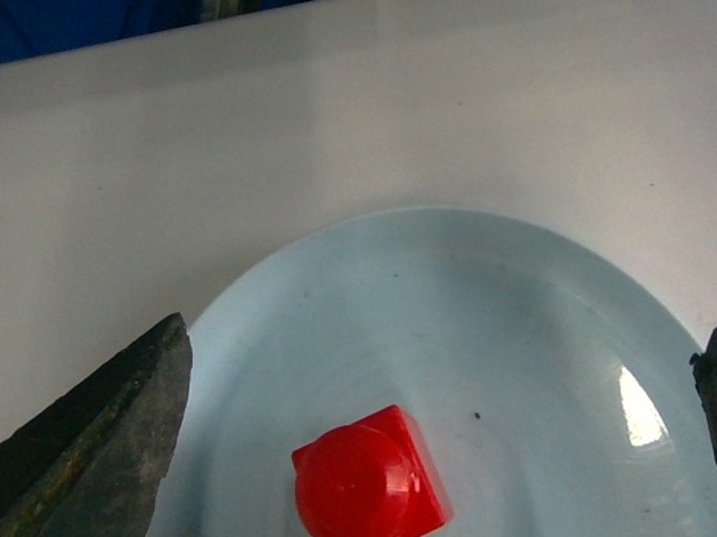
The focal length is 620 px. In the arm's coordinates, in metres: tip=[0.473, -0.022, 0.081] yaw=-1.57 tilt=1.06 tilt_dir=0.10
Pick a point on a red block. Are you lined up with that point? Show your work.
Red block: pixel (364, 484)
Where the gripper would land if it went straight down: (471, 436)
Gap right in the picture ~ -0.028 m
Gap up in the picture ~ -0.015 m
Picture right, in the arm's axes = (cos(yaw), sin(yaw)) = (cos(-1.57), sin(-1.57)) = (0.001, -1.000)
Picture up, in the arm's axes = (-sin(yaw), cos(yaw)) = (1.000, 0.001)
Move = gap right * picture right + gap up * picture up = -0.028 * (0.001, -1.000) + (-0.015) * (1.000, 0.001) = (-0.015, 0.028) m
New position = tip + move = (0.473, -0.022) + (-0.015, 0.028) = (0.458, 0.006) m
Length of the move = sqrt((-0.015)**2 + 0.028**2) = 0.032 m
Lined up (within 0.02 m)? 0.032 >= 0.02, so no
